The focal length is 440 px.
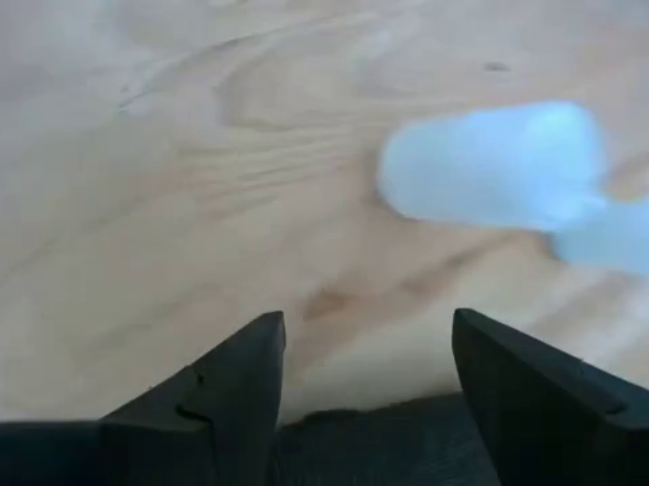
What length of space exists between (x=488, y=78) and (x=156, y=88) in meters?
0.120

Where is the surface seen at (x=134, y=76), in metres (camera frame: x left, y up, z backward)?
(0.052, 0.046, -0.120)

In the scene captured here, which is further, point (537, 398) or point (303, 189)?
point (303, 189)

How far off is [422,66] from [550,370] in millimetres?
118

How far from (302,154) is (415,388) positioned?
10.7cm

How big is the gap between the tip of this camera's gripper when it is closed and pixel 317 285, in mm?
47

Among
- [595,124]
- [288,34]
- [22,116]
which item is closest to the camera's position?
[22,116]

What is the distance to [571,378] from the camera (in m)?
0.067

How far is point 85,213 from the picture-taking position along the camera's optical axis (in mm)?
122

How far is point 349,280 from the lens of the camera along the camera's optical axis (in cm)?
15.8

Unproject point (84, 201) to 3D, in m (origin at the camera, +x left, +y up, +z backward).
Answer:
(0.066, 0.011, -0.121)

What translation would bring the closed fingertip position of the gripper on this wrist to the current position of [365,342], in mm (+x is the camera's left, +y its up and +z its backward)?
(-5, -18, -57)

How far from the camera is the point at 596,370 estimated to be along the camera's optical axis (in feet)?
0.230

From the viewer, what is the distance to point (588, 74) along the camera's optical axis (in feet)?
0.612

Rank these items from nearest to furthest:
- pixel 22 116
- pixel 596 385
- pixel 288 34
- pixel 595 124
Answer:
pixel 596 385 → pixel 22 116 → pixel 288 34 → pixel 595 124

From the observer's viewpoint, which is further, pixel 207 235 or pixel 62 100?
pixel 207 235

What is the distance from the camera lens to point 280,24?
13.3 cm

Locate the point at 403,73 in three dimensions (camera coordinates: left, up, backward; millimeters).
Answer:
(-28, 59, -152)

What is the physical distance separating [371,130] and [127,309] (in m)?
0.097

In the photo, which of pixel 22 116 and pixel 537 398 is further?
pixel 22 116

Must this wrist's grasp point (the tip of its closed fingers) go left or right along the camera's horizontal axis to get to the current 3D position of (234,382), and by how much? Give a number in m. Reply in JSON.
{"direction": "left", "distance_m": 0.025}

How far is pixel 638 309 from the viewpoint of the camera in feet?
0.762

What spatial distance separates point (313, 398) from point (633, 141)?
0.190 meters

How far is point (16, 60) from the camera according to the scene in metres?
0.110

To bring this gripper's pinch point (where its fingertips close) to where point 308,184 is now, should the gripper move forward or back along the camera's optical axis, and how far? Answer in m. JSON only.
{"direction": "forward", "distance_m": 0.037}

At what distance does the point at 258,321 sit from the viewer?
3.83 inches

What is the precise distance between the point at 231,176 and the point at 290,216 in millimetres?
23
